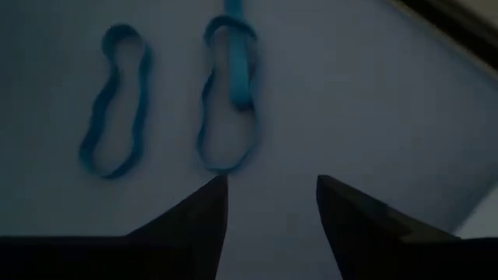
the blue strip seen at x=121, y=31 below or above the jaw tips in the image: above
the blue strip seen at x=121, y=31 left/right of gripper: left
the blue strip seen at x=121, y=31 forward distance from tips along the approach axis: 18 cm
